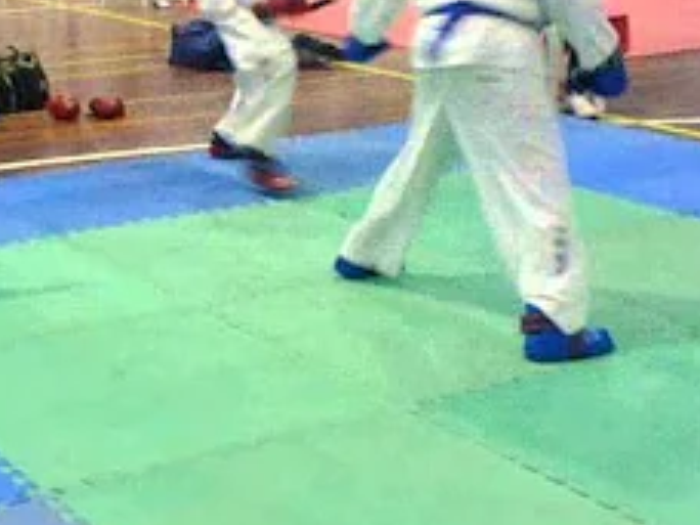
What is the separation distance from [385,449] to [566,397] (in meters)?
0.62

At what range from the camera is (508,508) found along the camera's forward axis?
3.58 metres

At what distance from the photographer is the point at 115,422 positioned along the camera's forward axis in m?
3.99

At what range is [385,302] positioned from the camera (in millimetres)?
4966

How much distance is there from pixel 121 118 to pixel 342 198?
2.03 meters

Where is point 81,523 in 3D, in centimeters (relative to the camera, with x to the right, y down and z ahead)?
(-61, 59, 344)

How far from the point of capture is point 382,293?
5.06m

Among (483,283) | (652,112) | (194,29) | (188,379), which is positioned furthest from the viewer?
(194,29)

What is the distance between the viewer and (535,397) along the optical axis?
4211 mm

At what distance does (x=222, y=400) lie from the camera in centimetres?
414

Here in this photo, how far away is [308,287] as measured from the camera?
5116 mm

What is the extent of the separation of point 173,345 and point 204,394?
40 centimetres

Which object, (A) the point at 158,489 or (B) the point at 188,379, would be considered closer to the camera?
(A) the point at 158,489

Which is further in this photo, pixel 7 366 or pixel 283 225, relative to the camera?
pixel 283 225

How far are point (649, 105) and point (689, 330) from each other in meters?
3.61

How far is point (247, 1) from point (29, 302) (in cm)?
211

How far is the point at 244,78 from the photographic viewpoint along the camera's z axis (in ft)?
21.7

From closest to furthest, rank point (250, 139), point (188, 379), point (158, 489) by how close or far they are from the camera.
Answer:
point (158, 489)
point (188, 379)
point (250, 139)

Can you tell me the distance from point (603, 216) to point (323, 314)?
162 cm

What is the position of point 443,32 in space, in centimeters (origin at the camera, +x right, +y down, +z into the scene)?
(27, -67, 446)

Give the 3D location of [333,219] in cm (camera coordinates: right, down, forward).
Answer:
(-7, -17, 601)

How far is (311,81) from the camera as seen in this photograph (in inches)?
353

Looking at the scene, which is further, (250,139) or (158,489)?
(250,139)
